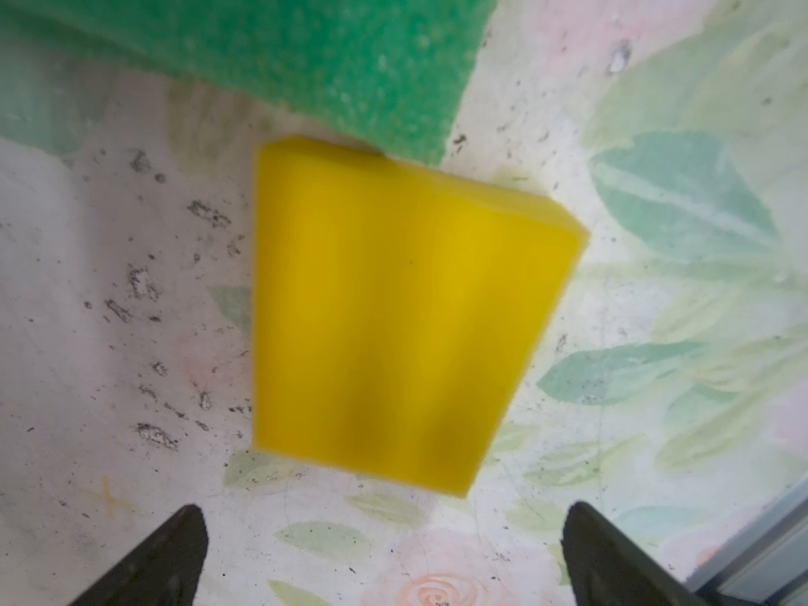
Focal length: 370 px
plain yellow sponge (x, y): (x=403, y=318)
